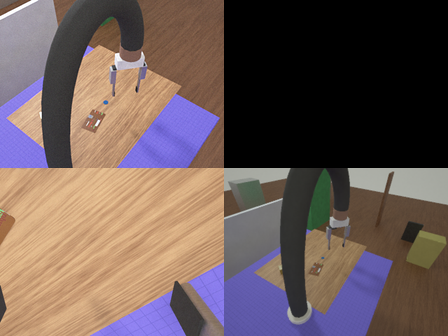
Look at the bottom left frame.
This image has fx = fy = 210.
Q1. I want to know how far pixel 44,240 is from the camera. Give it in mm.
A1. 184mm.

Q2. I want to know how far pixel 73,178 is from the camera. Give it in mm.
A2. 163mm.

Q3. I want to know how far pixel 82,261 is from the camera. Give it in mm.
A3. 196mm.

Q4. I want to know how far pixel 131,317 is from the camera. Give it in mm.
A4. 233mm.

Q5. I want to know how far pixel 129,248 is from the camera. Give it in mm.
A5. 194mm.

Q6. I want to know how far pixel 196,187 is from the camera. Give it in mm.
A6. 174mm.

